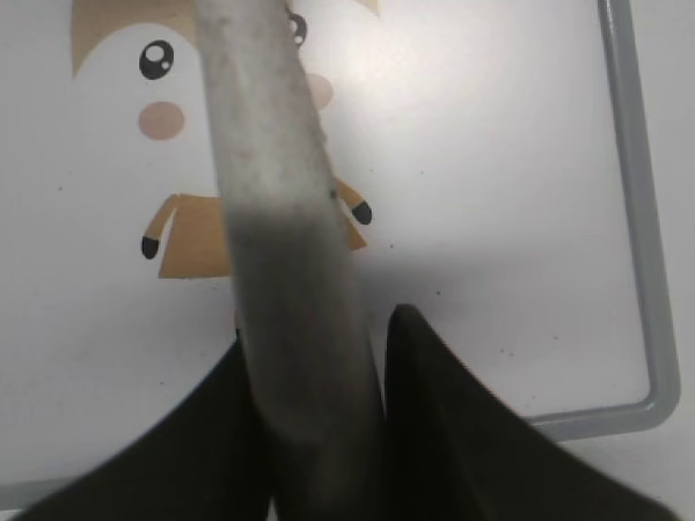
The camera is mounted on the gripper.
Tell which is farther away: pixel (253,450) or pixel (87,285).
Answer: It's pixel (87,285).
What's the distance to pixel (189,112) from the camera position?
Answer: About 6.3 inches from the camera.
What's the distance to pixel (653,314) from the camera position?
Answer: I'd say 6.2 inches.
